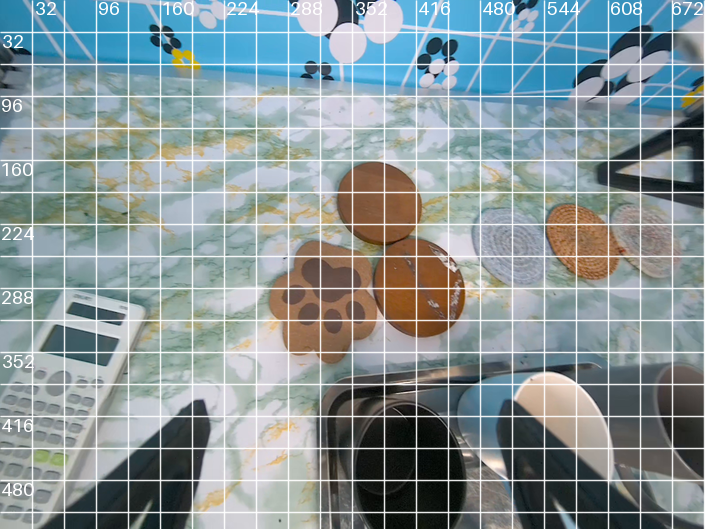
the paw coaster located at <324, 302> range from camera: 328 millimeters.
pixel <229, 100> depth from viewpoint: 399 millimeters.
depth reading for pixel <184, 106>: 385 millimeters.
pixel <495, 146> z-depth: 451 millimeters.
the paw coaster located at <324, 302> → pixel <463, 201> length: 235 millimeters.
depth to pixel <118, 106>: 369 millimeters.
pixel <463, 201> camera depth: 409 millimeters.
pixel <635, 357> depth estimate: 375 millimeters.
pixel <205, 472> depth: 272 millimeters.
